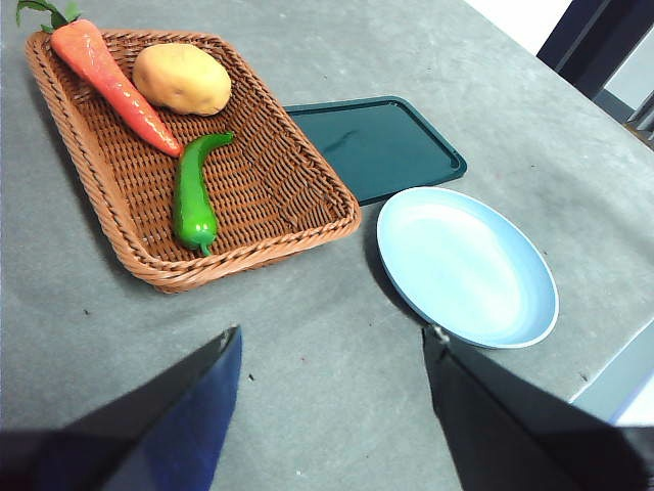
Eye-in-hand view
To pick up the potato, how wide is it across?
6.5 cm
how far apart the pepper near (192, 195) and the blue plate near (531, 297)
35.5 cm
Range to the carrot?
39.6 cm
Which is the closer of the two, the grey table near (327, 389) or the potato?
the grey table
